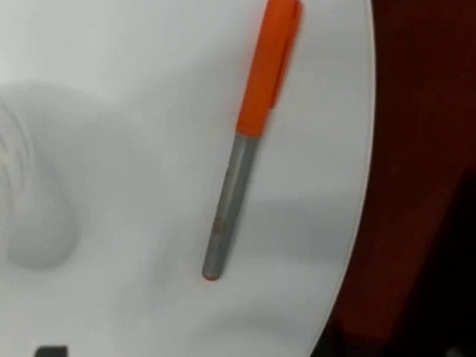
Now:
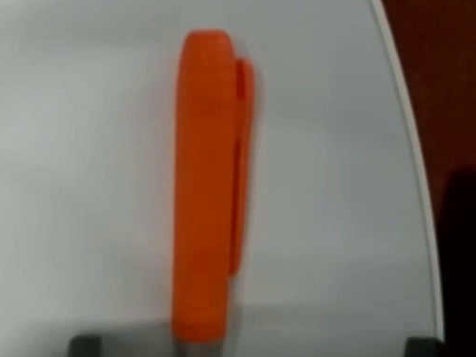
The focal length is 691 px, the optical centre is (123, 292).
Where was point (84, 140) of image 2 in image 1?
[215, 25]
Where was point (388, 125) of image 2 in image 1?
[361, 48]
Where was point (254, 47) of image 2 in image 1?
out of view
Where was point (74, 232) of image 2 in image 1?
[199, 71]
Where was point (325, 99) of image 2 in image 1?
[334, 28]
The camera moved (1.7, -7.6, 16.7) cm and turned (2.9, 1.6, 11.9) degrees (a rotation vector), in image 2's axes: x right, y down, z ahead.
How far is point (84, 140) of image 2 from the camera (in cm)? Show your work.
Match in image 1: (215, 25)
Lens distortion: small
Without the rotation = (215, 25) rotated by (-2.9, -1.6, -11.9) degrees = (142, 54)
Disparity in y = 54 - 140 = -86 px
Pixels from centre = 54 - 292 = -238 px
Depth = (focal length · move down - pixels from centre · move ahead) / disparity = (691 · (-7.6) - (-238) · 16.7) / (-86) = (-5251.6 - (-3974.6)) / (-86) = -1277 / (-86) = 14.8 cm
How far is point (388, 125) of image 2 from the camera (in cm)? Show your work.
Match in image 1: (361, 48)
Lens distortion: small
Without the rotation = (361, 48) rotated by (-2.9, -1.6, -11.9) degrees = (286, 48)
Disparity in x = 286 - 388 = -102 px
Pixels from centre = 286 - 123 = 163 px
Depth = (focal length · move right - pixels from centre · move ahead) / disparity = (691 · 1.7 - 163 · 16.7) / (-102) = (1174.7 - 2722.1) / (-102) = -1547.4 / (-102) = 15.2 cm
